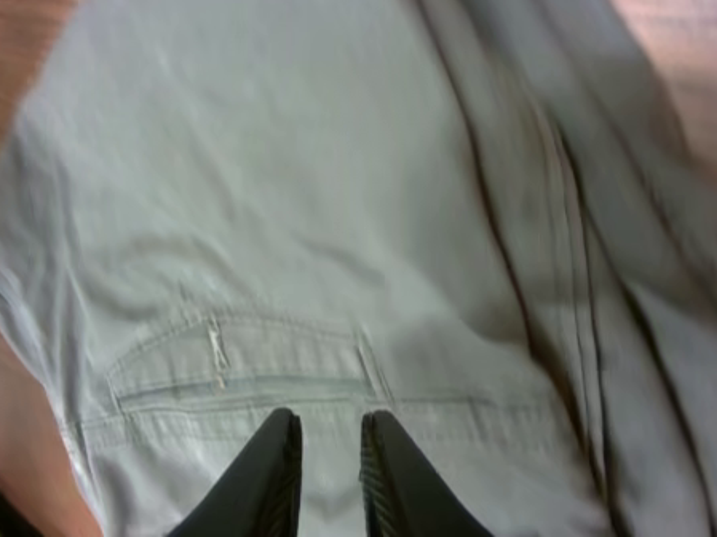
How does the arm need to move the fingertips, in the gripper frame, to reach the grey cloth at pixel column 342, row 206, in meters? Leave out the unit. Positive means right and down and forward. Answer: [+0.004, -0.011, +0.092]
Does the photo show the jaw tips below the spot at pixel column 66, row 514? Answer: no
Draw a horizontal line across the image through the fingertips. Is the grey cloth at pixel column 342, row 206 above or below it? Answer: above
